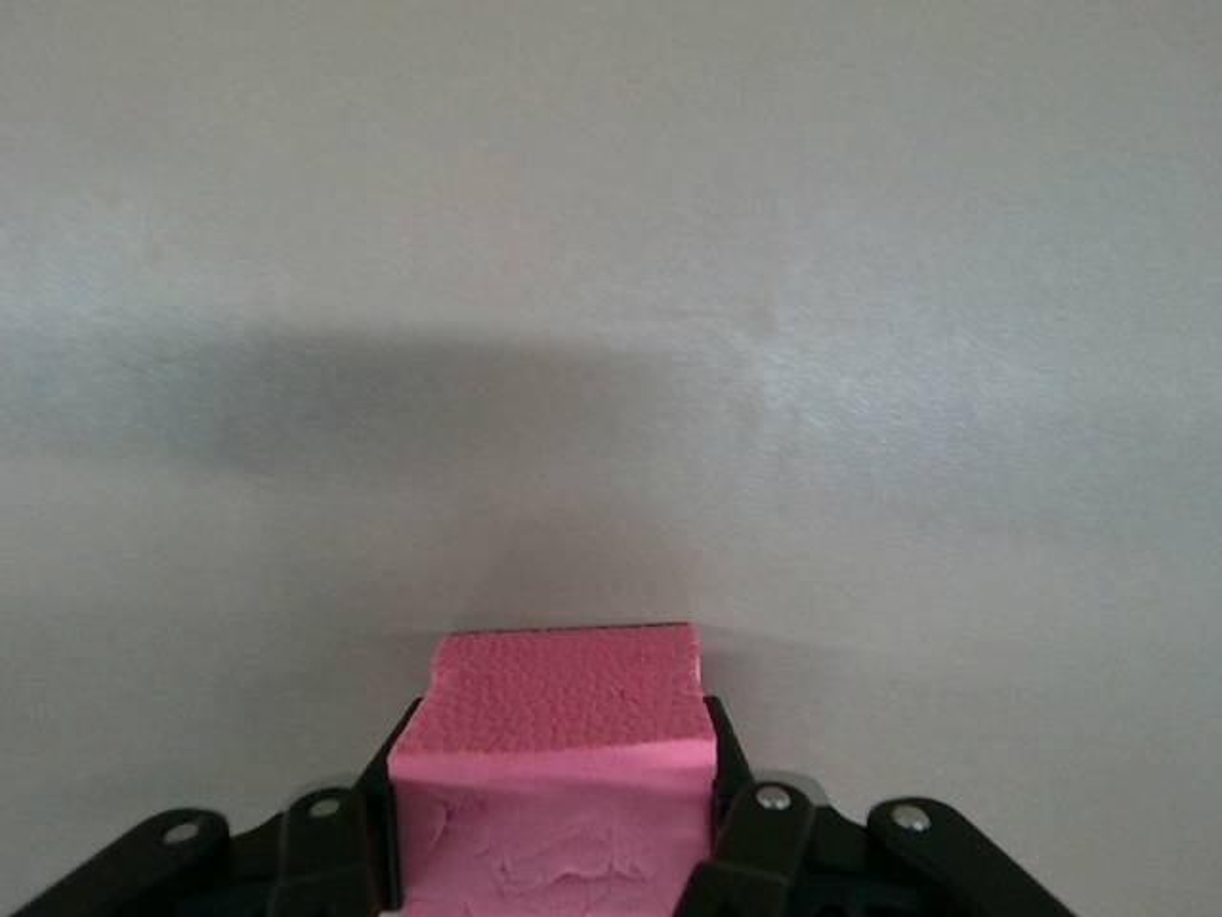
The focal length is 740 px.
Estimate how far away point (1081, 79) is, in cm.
16.8
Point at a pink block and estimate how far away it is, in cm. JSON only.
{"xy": [554, 763], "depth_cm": 12.0}
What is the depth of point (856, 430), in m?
0.174
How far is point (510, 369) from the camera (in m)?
0.172
